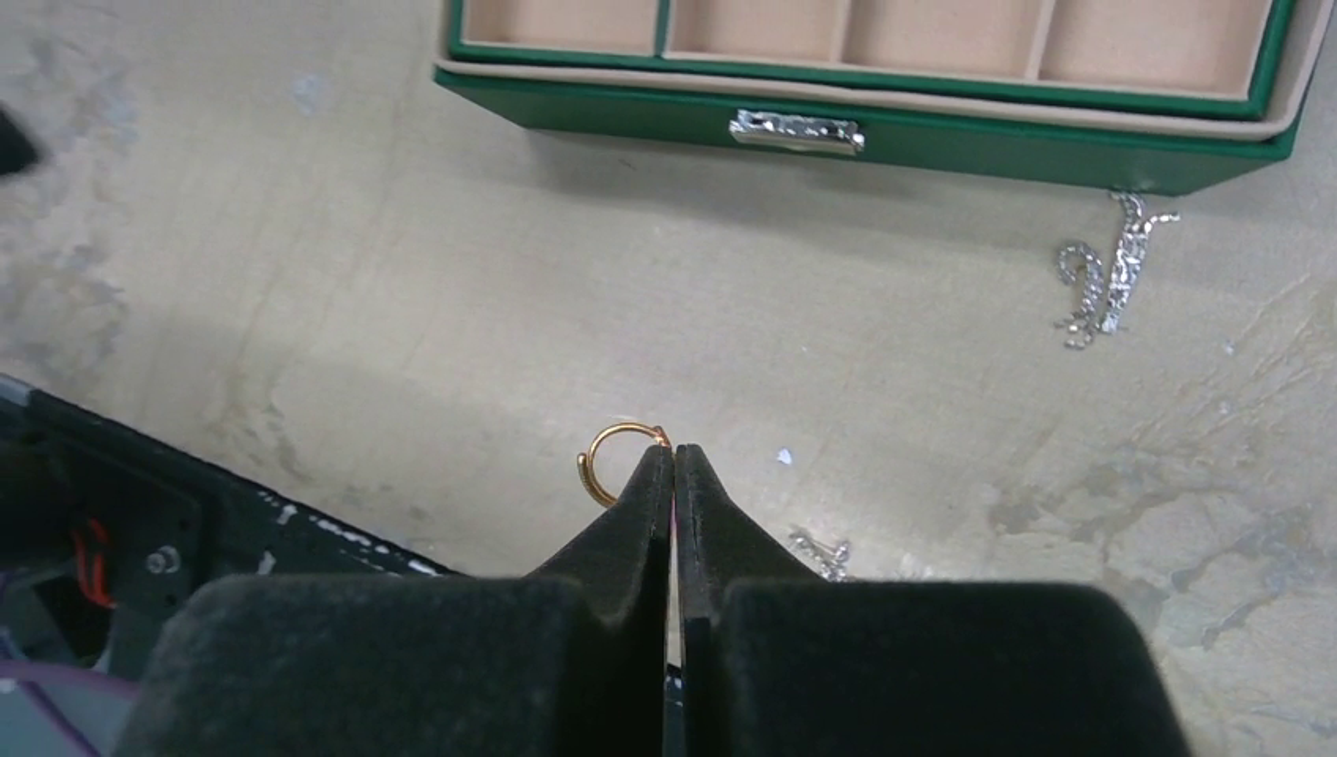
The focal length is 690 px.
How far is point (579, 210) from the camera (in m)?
0.264
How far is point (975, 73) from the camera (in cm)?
18.4
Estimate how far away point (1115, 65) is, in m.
0.171
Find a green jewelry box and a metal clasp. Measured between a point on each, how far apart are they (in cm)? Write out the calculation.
Green jewelry box: at (1139, 55), depth ≈ 16.9 cm
Metal clasp: at (795, 133), depth ≈ 18.5 cm
Difference in the image plane ≈ 8.5 cm
Depth difference = 18.5 - 16.9 = 1.6 cm
Distance = sqrt(difference in the image plane^2 + depth difference^2) = sqrt(8.5^2 + 1.6^2) = 8.6 cm
